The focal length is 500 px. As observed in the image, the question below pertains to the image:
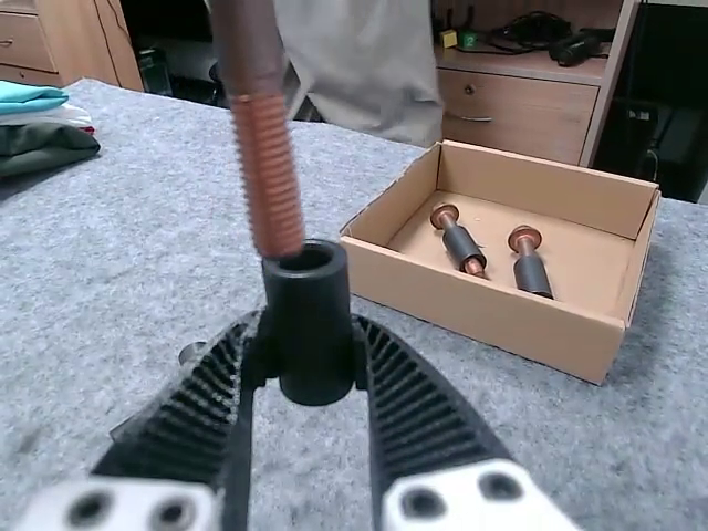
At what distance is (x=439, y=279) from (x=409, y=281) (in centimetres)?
1.9

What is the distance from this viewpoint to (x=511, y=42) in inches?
43.44

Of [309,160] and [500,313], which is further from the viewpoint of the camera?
[309,160]

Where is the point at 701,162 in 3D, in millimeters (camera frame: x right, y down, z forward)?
(865, -238, 1230)

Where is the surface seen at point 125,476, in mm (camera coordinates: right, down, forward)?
(-35, 34, 79)

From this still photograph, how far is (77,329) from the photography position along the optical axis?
0.292 metres

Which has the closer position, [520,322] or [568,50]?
[520,322]

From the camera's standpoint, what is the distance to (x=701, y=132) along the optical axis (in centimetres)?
118.8

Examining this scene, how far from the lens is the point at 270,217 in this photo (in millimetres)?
89

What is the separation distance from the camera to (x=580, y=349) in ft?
0.786

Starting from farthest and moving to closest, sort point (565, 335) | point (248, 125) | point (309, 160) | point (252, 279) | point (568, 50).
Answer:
point (568, 50), point (309, 160), point (252, 279), point (565, 335), point (248, 125)

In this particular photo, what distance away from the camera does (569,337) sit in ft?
0.786

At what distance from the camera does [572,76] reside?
93.1 cm

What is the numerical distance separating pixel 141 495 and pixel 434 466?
0.047m

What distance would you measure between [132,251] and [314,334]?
279 millimetres

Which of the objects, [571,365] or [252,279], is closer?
[571,365]

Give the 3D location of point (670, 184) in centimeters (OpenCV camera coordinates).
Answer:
(82.3, -19.2, 128.6)

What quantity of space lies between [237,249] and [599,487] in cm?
25.1

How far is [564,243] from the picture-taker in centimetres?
33.6

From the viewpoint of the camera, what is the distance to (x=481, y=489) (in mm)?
78

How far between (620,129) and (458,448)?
1399 millimetres

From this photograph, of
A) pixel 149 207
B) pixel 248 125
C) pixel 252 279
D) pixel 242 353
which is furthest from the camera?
pixel 149 207

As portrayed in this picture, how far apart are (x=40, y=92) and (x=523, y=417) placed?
485 millimetres
